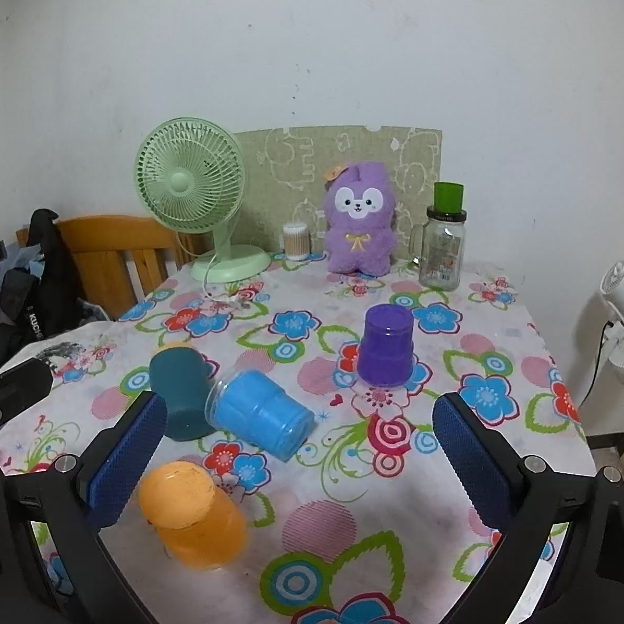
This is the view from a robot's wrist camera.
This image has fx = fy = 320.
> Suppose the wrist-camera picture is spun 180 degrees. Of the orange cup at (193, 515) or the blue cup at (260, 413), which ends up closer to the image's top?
The orange cup
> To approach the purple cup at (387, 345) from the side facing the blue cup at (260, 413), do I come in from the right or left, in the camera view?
Left
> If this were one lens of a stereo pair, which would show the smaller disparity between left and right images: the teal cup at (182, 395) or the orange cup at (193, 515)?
The teal cup
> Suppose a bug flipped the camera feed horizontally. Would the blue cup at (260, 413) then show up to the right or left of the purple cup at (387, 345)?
Right
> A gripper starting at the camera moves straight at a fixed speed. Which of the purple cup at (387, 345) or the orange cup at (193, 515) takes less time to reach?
The orange cup
